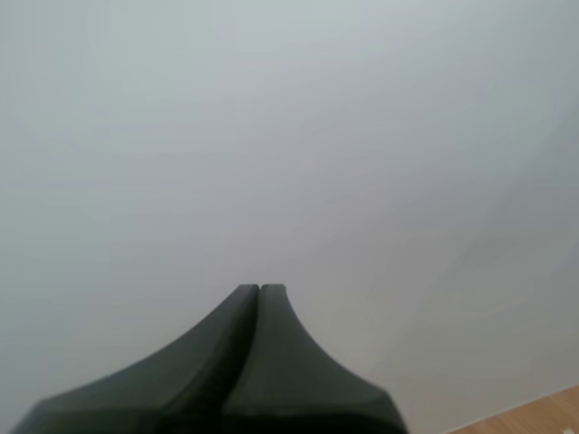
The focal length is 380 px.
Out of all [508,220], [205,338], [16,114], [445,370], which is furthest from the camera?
[445,370]

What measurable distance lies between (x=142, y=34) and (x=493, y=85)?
400 millimetres

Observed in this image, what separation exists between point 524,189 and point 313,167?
27.9 cm

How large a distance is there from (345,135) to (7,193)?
14.62 inches

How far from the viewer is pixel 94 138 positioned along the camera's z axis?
408 mm

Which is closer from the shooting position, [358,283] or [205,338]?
[205,338]

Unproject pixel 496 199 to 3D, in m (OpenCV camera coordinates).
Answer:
(0.267, -0.022, 0.477)

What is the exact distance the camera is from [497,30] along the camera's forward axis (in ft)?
1.406

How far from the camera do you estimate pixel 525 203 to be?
481 millimetres

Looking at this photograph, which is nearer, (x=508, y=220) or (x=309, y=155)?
(x=309, y=155)

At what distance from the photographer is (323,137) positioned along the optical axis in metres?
0.436

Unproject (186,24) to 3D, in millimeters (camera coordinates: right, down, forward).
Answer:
(-106, -199, 393)

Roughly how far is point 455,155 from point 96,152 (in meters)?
0.413

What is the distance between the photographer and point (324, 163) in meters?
0.444

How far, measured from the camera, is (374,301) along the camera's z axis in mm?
495

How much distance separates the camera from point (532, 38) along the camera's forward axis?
434 mm

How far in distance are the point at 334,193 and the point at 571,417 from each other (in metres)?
0.462

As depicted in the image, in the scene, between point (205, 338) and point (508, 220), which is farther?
point (508, 220)

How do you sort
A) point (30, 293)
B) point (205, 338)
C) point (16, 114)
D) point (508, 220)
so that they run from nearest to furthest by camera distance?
point (205, 338) → point (16, 114) → point (30, 293) → point (508, 220)

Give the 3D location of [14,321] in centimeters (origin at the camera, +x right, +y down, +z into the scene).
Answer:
(-31.9, 12.1, 45.2)

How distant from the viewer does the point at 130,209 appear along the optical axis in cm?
43.3

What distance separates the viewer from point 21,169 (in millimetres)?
407

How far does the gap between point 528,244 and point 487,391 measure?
228mm
